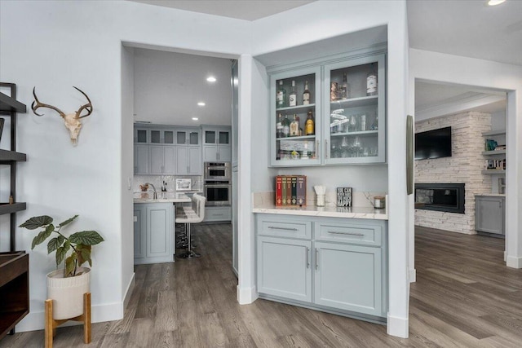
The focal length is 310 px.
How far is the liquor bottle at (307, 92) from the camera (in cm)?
313.1
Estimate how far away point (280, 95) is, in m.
3.236
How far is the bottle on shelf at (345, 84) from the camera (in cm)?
295.7
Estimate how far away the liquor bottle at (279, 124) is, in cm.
323.0
